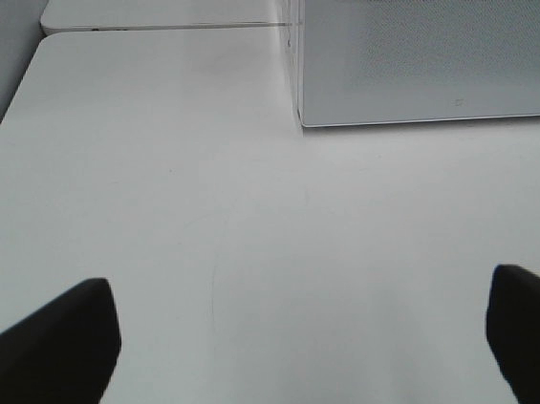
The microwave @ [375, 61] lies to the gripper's right.
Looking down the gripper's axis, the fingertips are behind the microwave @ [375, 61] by 404 mm.
